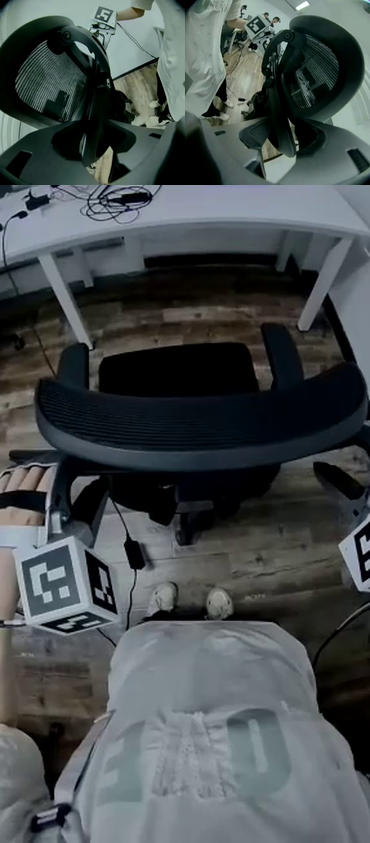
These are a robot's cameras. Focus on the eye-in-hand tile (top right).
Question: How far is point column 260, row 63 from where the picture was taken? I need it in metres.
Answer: ~1.797 m

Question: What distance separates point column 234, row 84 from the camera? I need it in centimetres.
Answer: ~98.4 cm

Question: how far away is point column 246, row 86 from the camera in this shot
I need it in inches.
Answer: ~44.5 in

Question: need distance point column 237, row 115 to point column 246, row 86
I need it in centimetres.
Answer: ~62.6 cm

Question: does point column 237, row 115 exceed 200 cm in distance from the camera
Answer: no

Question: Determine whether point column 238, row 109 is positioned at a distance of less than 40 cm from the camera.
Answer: no

